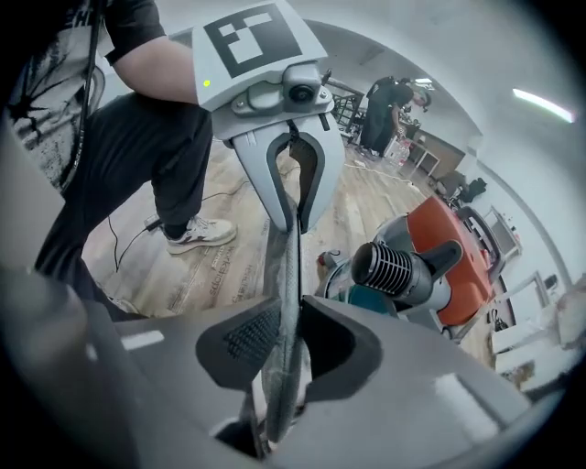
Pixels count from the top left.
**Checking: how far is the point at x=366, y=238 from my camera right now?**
0.706 meters

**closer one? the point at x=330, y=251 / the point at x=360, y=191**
the point at x=330, y=251

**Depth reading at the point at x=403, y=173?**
2.027 meters

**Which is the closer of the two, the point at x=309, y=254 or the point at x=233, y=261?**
the point at x=233, y=261

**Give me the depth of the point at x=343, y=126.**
2.836 meters

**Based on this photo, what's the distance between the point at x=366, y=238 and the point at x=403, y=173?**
2.352 meters

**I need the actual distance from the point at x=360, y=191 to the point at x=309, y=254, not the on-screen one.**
0.781 meters

